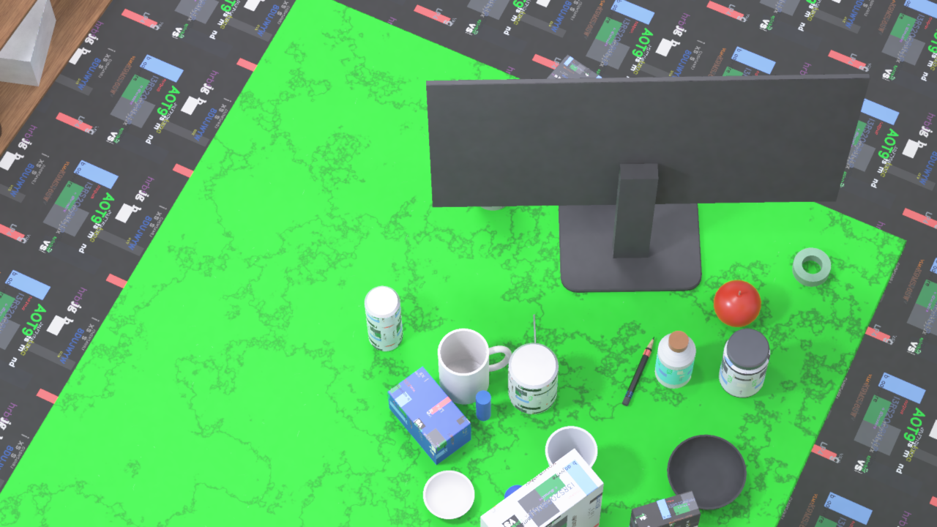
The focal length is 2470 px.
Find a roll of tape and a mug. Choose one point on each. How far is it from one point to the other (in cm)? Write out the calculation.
Roll of tape: pixel (814, 257), depth ≈ 384.3 cm
Mug: pixel (466, 364), depth ≈ 378.2 cm
Offset across the image ≈ 56.6 cm
Depth offset = 384.3 − 378.2 = 6.1 cm
Straight-line distance = √(offset across the image² + depth offset²) = √(56.6² + 6.1²) = 56.9 cm
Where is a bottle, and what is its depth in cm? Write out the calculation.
Location: (675, 360)
Edge pixels: (656, 357), (693, 362)
Span in the image = √((693 − 656)² + (362 − 357)²) = 37 px
Actual span ≈ 5.6 cm
Distance from the camera = focal length × actual span ÷ span in the image = 2470 × 5.6 ÷ 37 = 373.8 cm
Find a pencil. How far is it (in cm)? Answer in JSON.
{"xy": [637, 374], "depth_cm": 376.6}
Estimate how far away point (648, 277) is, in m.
3.835
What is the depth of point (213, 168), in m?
3.935
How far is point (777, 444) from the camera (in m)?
3.726
